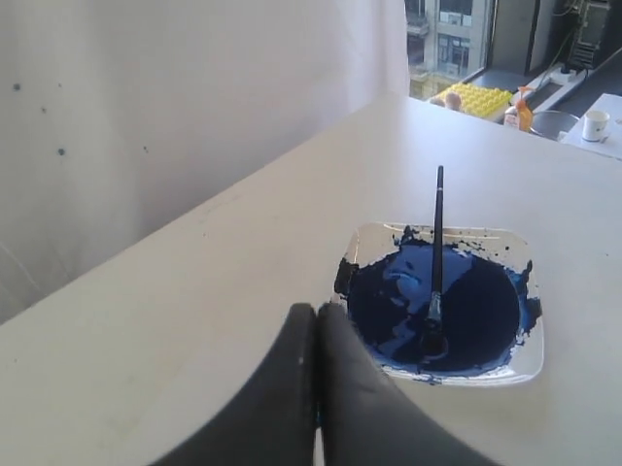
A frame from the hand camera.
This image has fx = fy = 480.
Operator: Find the depth of the surface at (x=393, y=351).
Robot: 0.531 m
Operator: Find the depth of the surface at (x=492, y=123).
Robot: 0.901 m
Operator: Find the depth of the surface at (x=158, y=83).
Robot: 0.757 m
Operator: Find the depth of the surface at (x=309, y=394).
Robot: 0.082 m
Operator: Find the depth of the surface at (x=522, y=223).
Robot: 0.673 m
Operator: Find the depth of the surface at (x=557, y=61).
Robot: 2.454 m
Operator: Distance of the surface at (x=404, y=83) from the lens?
Robot: 1.155 m
Operator: What is the true 3D distance from the surface at (x=522, y=223) to the surface at (x=393, y=351)?
Robot: 0.285 m
